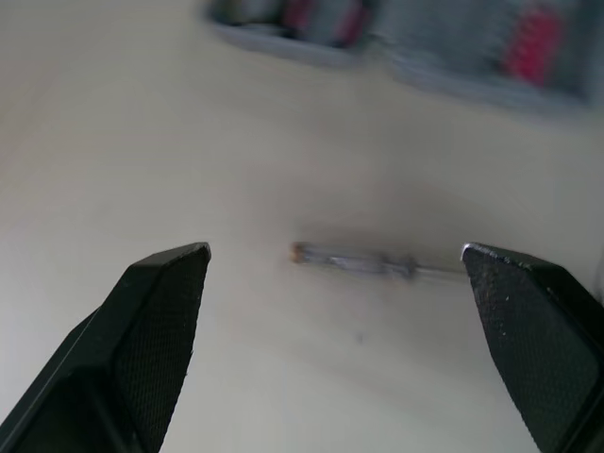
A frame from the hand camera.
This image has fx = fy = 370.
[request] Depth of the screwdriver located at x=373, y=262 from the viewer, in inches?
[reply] Approximately 8.1 in.
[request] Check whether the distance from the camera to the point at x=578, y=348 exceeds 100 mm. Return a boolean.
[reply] False
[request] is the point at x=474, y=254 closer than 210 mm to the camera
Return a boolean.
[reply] True
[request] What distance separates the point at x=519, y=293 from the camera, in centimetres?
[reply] Approximately 7.6 cm.
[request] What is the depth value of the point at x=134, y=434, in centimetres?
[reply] Approximately 6.1 cm.
